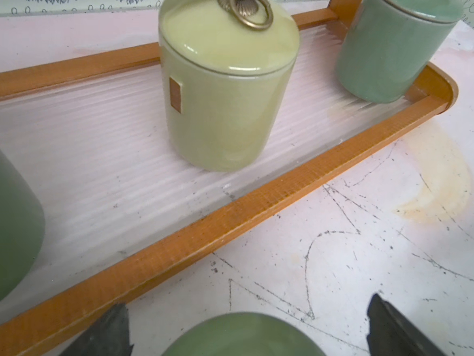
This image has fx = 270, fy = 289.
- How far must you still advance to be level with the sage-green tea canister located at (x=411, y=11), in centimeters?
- approx. 17.5 cm
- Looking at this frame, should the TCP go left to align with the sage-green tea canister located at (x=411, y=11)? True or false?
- false
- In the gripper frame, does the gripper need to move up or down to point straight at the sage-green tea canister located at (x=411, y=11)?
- up
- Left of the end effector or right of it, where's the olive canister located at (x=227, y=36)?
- left
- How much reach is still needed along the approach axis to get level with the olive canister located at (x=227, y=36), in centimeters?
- approx. 8.1 cm
